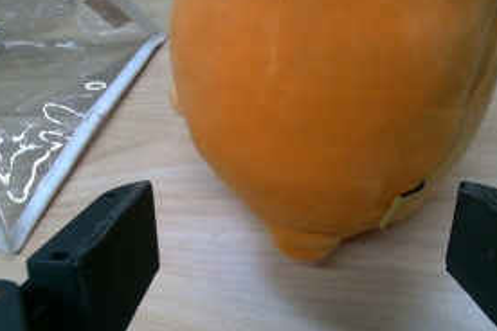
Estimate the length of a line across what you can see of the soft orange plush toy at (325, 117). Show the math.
Actual span ≈ 10.0 cm
Edges: (186, 117), (481, 117)
Span in the image = 481 - 186 = 295 px
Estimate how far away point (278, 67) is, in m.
0.111
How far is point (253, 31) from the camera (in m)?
0.113
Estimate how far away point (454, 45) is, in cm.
9.9
